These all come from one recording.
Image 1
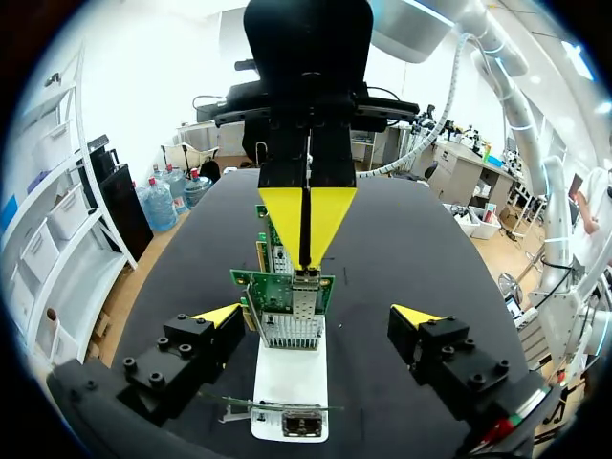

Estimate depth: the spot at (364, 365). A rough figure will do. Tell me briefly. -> The camera is 8 inches from the spot at (364, 365).
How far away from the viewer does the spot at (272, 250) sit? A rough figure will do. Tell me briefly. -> 8 inches or so.
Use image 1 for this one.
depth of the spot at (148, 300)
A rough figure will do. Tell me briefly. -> 9 inches, roughly.
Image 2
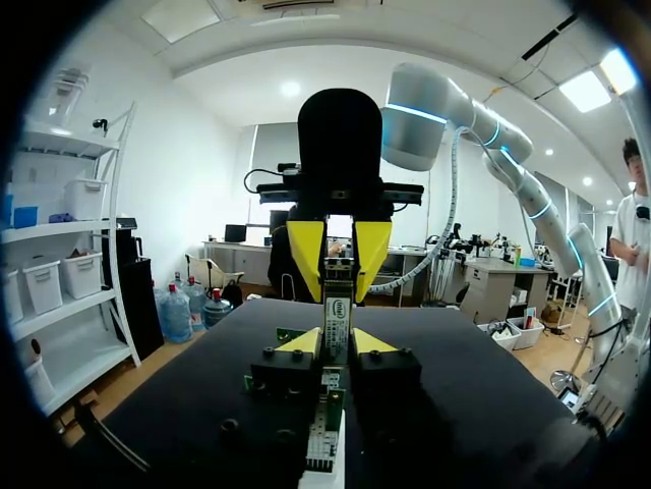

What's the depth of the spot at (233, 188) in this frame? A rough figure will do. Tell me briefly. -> 119 inches or so.
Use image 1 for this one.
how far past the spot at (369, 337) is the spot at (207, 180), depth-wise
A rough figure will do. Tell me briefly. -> Roughly 46 inches.
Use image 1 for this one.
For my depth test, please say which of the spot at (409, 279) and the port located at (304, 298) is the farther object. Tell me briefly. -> It's the spot at (409, 279).
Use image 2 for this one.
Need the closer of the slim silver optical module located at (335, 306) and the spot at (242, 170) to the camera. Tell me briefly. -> The slim silver optical module located at (335, 306) sits closer.
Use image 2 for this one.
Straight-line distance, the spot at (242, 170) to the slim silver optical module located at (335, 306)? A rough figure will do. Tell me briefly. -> roughly 137 inches
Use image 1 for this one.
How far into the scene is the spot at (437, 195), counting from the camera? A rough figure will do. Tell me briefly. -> It's 68 inches away.
